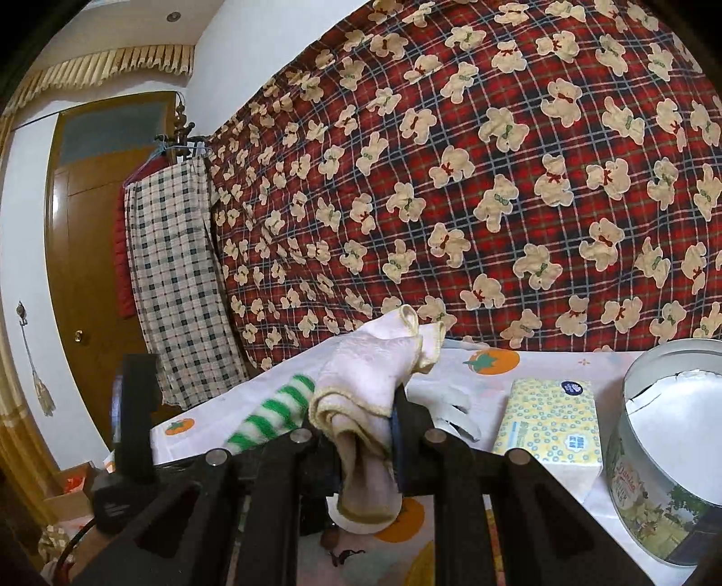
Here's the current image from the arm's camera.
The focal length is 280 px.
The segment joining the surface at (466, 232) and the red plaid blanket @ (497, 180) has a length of 9.6 cm.
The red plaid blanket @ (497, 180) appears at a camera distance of 33.8 cm.
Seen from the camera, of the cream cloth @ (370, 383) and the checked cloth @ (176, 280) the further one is the checked cloth.
